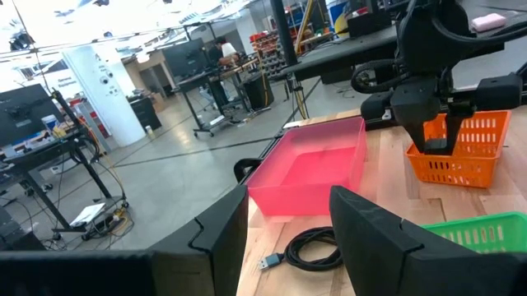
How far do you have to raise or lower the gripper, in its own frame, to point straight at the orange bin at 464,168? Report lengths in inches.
Shift 3.6 inches down.
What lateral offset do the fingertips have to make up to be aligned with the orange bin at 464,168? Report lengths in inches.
10.3 inches to the right, more or less.
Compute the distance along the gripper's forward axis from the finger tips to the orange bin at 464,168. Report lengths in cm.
23.6 centimeters from the fingertips.
